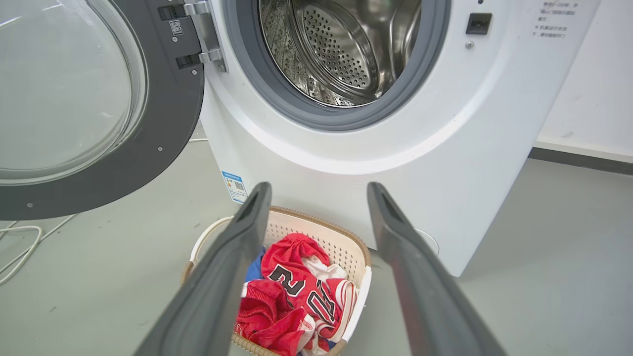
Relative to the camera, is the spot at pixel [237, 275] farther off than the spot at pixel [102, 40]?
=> No
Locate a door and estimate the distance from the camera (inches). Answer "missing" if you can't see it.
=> [173, 123], 17.3 inches
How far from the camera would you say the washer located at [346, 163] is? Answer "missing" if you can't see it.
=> 18.1 inches
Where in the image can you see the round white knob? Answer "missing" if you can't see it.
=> missing
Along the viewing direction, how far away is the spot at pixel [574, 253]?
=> 21.2 inches
